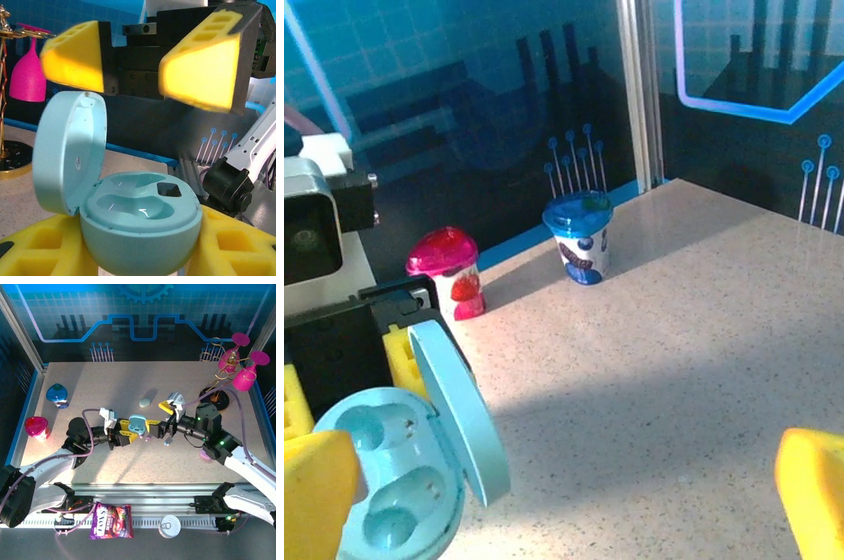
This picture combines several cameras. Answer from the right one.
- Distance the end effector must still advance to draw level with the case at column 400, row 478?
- about 2.5 cm
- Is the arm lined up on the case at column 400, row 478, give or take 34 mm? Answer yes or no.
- no
